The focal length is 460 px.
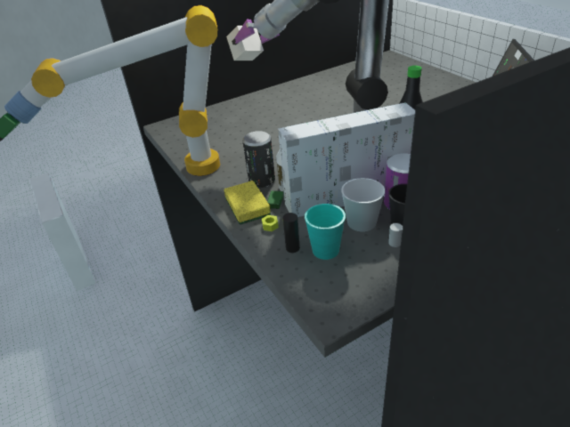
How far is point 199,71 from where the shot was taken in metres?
1.029

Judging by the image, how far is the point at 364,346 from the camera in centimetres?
175.7

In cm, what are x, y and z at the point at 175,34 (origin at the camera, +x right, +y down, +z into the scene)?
(-23.2, -38.2, 98.5)

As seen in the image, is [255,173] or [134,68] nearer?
[255,173]

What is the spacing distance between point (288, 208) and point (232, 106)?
59.5 cm

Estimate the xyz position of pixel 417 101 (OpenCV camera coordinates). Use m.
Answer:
(0.303, -0.256, 1.061)

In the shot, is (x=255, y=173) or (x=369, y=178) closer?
(x=369, y=178)

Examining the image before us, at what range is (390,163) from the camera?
37.62 inches

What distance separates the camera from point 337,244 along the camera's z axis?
2.893 ft

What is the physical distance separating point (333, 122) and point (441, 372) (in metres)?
0.530

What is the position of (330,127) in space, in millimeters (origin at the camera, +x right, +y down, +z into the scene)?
(91, -171, 922)

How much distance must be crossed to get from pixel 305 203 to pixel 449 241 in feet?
1.893

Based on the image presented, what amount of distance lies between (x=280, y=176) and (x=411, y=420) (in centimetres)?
60.3

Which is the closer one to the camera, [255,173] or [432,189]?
[432,189]

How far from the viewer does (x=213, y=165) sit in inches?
45.98

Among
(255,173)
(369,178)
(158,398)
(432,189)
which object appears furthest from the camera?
(158,398)

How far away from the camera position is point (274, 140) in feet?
4.233

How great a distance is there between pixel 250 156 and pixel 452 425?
0.667m

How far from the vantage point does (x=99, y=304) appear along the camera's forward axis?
2.026m

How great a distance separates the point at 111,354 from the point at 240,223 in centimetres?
112.9

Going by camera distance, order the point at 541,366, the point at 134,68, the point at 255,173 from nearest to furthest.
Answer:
the point at 541,366 < the point at 255,173 < the point at 134,68

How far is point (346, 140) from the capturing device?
3.056 ft

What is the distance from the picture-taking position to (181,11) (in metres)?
1.310
